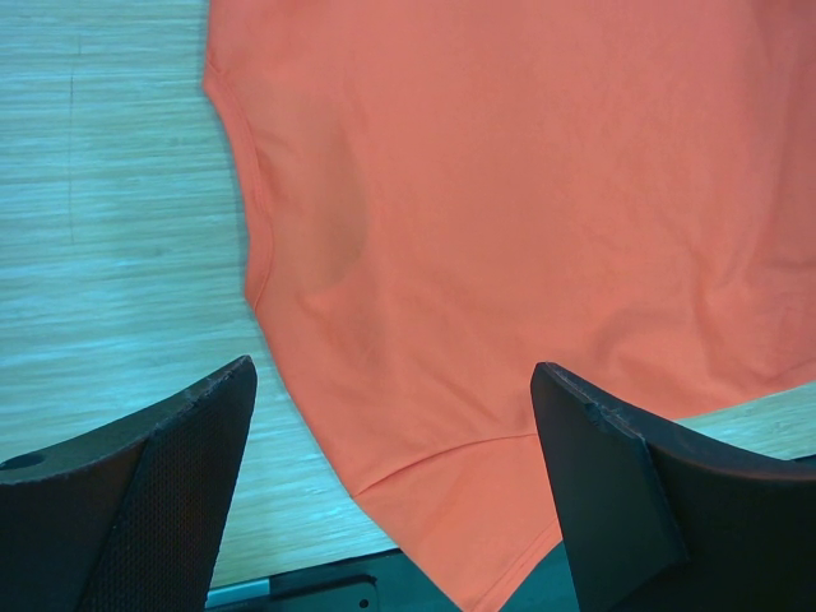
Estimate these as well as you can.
| TCP lateral offset to the orange t-shirt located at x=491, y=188 (cm; positive means right) | 6.4 |
| remaining gripper advance to the orange t-shirt (cm) | 21.3 |
